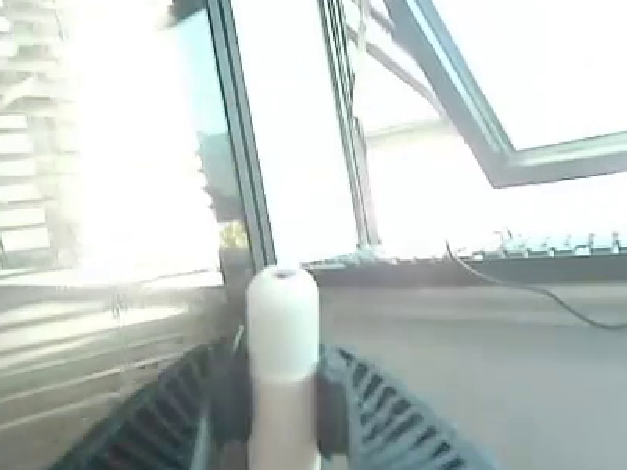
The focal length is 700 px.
When you look at this photo, can you tell me which of the two, pixel <418, 286> or pixel <136, 294>, is positioned farther away from the camera that took it? Answer: pixel <136, 294>
What's the distance to pixel <52, 24> from the camera position? Answer: 76.5 cm
Give me the range from the camera to pixel <99, 230>. Answer: 79.1 cm
depth of pixel <257, 60> Answer: 89.0 cm
What's the distance from my viewpoint to pixel <146, 406>? Answer: 10.7 cm
Using depth, how far is pixel <146, 406> from pixel <52, 24>? Answer: 75.0 cm
